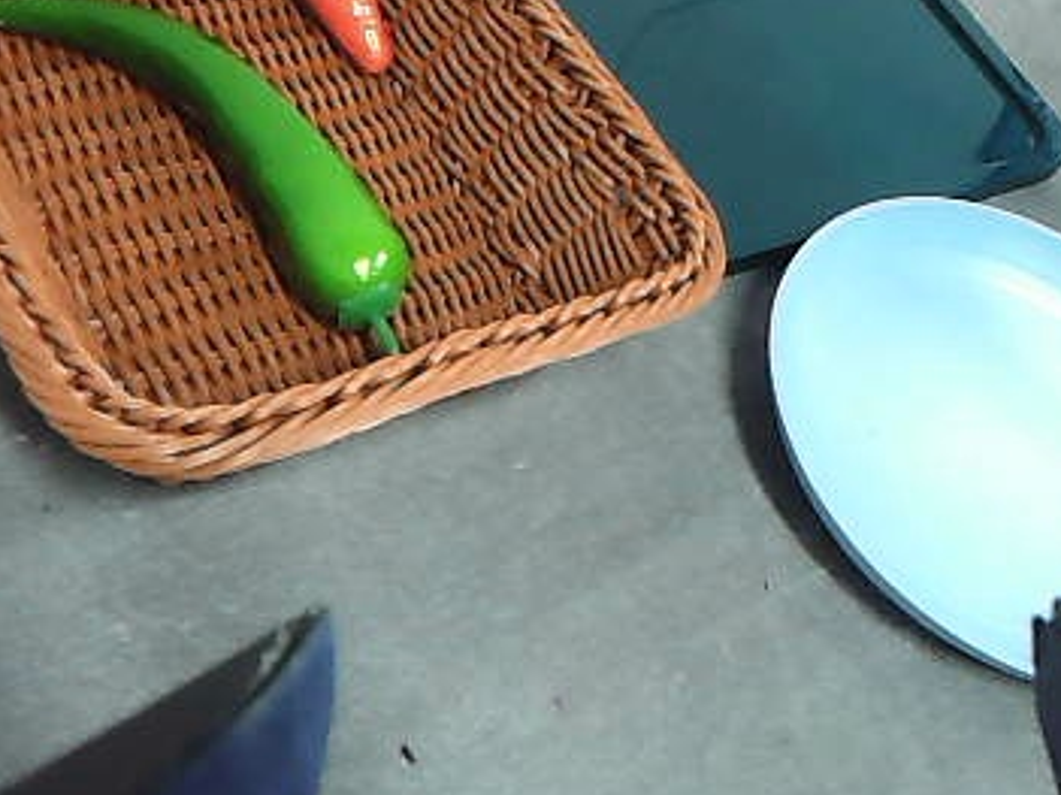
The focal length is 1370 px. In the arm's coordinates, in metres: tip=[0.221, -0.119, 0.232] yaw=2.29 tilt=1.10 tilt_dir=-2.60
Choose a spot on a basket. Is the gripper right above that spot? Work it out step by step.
Basket: pixel (578, 267)
Where the gripper would land: below the picture
Offset right in the picture ≈ 0.026 m
Offset up in the picture ≈ 0.238 m
Picture right, in the arm's axes = (cos(yaw), sin(yaw)) = (cos(2.29), sin(2.29)) = (-0.659, 0.752)
Picture up, in the arm's axes = (-sin(yaw), cos(yaw)) = (-0.752, -0.659)
Move = offset right × picture right + offset up × picture up = 0.026 × (-0.659, 0.752) + 0.238 × (-0.752, -0.659) = (-0.196, -0.137) m
New position = tip + move = (0.221, -0.119) + (-0.196, -0.137) = (0.025, -0.256) m
Length of the move = √((-0.196)² + (-0.137)²) = 0.239 m
Lined up (within 0.02 m)? 0.239 ≥ 0.02, so no
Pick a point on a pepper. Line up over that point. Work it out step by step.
Pepper: pixel (219, 134)
Where the gripper would land: below the picture
Offset right in the picture ≈ -0.084 m
Offset up in the picture ≈ 0.247 m
Picture right, in the arm's axes = (cos(yaw), sin(yaw)) = (cos(2.29), sin(2.29)) = (-0.659, 0.752)
Picture up, in the arm's axes = (-sin(yaw), cos(yaw)) = (-0.752, -0.659)
Move = offset right × picture right + offset up × picture up = -0.084 × (-0.659, 0.752) + 0.247 × (-0.752, -0.659) = (-0.130, -0.226) m
New position = tip + move = (0.221, -0.119) + (-0.130, -0.226) = (0.091, -0.345) m
Length of the move = √((-0.130)² + (-0.226)²) = 0.261 m
Lined up before the move (within 0.02 m)? 0.261 ≥ 0.02, so no
